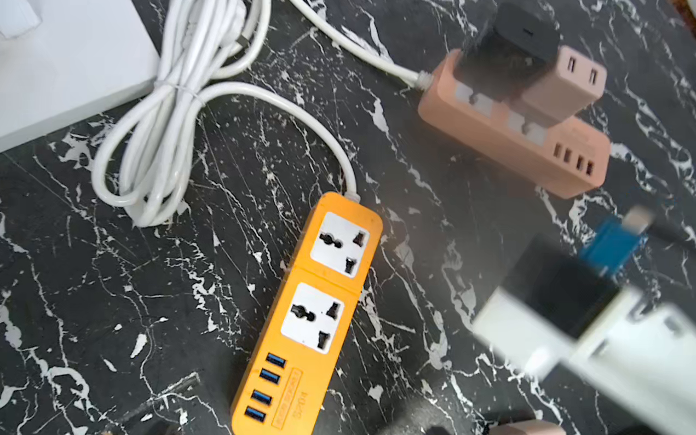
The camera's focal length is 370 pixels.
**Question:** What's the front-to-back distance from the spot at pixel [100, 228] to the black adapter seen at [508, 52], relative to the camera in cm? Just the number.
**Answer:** 4.2

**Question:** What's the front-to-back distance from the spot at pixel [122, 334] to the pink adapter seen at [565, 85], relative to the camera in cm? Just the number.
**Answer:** 6.1

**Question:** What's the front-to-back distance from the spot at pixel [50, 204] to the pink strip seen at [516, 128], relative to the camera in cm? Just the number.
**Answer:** 9.1

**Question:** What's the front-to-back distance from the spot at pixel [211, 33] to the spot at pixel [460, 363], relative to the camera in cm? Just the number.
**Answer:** 4.5

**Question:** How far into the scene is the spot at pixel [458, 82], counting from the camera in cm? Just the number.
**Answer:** 30.7

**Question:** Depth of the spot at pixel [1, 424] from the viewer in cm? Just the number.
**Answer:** 18.7

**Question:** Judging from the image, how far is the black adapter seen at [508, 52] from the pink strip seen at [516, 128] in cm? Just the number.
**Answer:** 6.3

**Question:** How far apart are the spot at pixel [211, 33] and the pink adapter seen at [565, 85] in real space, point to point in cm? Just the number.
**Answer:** 24.4

